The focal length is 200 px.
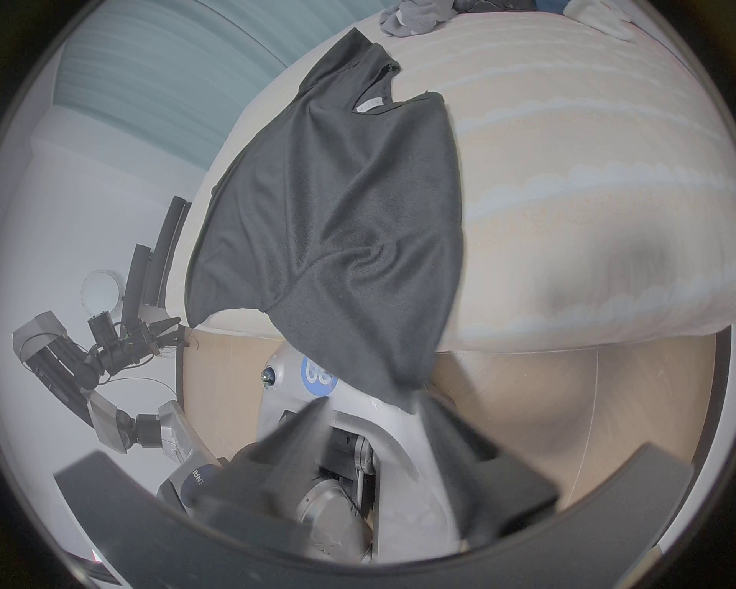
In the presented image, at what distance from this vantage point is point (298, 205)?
180mm

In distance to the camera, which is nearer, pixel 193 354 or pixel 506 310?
pixel 506 310

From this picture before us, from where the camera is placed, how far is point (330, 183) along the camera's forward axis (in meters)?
0.167

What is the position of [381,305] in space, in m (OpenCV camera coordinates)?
(0.009, 0.007, 0.125)

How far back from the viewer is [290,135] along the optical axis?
24.8 cm

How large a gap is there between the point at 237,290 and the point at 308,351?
0.475 feet

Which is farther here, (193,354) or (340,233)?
(193,354)

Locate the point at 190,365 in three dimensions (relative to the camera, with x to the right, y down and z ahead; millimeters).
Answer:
(-1790, 714, 1531)

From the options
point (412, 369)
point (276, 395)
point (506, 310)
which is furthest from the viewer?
point (276, 395)

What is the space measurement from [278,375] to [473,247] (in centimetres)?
43.4

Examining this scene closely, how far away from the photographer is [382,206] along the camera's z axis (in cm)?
13.1

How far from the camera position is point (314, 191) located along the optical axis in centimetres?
17.5

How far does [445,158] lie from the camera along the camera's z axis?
0.115m

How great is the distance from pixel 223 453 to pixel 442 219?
189.2cm

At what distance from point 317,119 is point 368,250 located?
0.243m

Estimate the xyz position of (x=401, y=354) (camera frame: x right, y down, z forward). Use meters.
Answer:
(0.022, 0.039, 0.125)

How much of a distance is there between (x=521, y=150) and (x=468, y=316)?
4.52 inches

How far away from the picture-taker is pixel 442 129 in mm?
122

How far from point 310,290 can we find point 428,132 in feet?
0.515

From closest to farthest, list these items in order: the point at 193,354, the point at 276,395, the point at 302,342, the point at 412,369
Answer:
the point at 412,369 < the point at 302,342 < the point at 276,395 < the point at 193,354

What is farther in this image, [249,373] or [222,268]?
[249,373]

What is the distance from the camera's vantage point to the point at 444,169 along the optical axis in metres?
0.114

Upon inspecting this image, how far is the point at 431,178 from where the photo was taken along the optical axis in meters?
0.118
